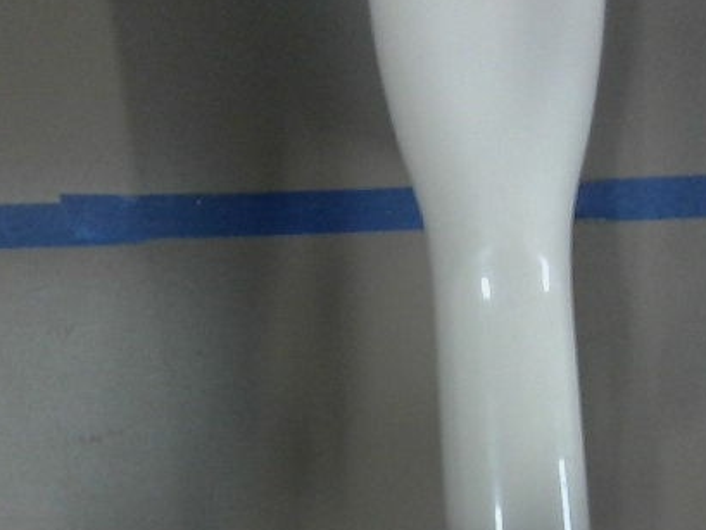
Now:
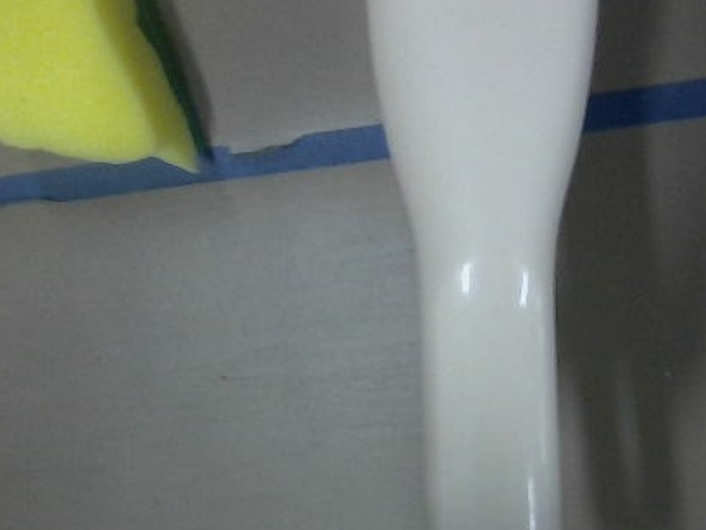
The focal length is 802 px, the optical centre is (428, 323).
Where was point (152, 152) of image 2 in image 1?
out of view
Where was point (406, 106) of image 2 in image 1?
moved
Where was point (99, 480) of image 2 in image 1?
out of view
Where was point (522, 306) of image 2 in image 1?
moved
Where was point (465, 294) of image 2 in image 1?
moved
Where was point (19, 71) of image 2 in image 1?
out of view
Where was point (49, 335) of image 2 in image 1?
out of view
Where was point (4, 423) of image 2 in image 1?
out of view
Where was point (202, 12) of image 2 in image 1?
out of view
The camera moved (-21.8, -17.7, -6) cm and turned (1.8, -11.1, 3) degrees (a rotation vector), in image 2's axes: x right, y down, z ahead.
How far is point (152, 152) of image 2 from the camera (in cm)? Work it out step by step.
Match in image 1: out of view, so can't triangulate
Depth by eye ≈ 21.4 cm
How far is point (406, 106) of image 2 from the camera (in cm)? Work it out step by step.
Match in image 1: it moved, so can't triangulate
Depth by eye ≈ 13.0 cm
